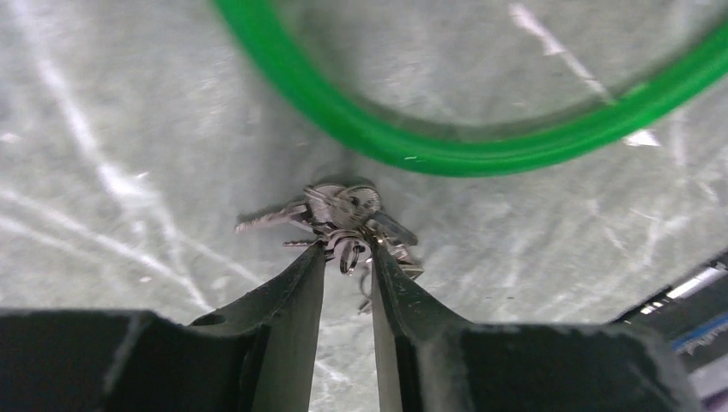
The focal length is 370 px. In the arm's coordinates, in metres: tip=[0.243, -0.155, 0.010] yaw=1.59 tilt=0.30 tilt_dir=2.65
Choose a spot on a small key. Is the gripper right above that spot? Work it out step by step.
Small key: pixel (296, 208)
Spot straight below the gripper: (347, 249)
Error right in the image ≈ -0.019 m
Error up in the image ≈ 0.020 m
Image right, in the arm's axes = (cos(yaw), sin(yaw)) = (cos(1.59), sin(1.59)) = (-0.019, 1.000)
Image up, in the arm's axes = (-sin(yaw), cos(yaw)) = (-1.000, -0.019)
Move = error right * image right + error up * image up = -0.019 * (-0.019, 1.000) + 0.020 * (-1.000, -0.019) = (-0.020, -0.019) m
Goal = tip + move = (0.243, -0.155) + (-0.020, -0.019) = (0.223, -0.174) m
Length of the move = sqrt((-0.020)^2 + (-0.019)^2) = 0.028 m
Lined up (within 0.02 m)? 0.028 >= 0.02, so no
